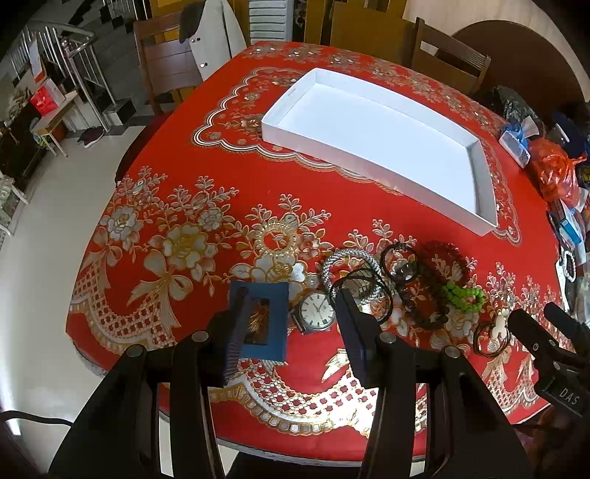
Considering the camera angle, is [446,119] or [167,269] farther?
[446,119]

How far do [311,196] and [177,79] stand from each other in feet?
3.024

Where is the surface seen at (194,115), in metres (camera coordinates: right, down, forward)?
(-0.158, -0.205, 0.304)

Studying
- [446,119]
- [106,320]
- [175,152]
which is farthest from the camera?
[446,119]

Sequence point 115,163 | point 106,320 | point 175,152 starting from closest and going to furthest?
1. point 106,320
2. point 175,152
3. point 115,163

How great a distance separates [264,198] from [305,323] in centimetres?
13.6

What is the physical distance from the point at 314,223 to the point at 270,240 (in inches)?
1.90

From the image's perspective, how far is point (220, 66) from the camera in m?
0.660

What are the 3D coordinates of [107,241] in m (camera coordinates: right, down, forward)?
(-0.227, 0.001, 0.212)

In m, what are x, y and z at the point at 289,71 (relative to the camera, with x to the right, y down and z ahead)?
(-0.005, -0.349, 0.374)

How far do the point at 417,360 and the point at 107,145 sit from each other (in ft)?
7.361

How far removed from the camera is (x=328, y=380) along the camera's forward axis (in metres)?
0.172

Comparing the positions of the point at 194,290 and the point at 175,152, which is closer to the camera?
the point at 194,290

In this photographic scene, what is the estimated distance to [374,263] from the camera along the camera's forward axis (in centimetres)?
21.0

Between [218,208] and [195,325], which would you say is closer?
[195,325]

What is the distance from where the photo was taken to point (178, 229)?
22.2 centimetres

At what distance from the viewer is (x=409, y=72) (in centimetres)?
44.5

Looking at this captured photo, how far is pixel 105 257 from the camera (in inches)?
8.03

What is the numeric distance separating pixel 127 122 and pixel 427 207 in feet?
7.564

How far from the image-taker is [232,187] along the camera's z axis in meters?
0.246

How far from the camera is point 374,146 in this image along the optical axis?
0.281 meters

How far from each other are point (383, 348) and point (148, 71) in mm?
1144

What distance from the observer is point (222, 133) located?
284mm
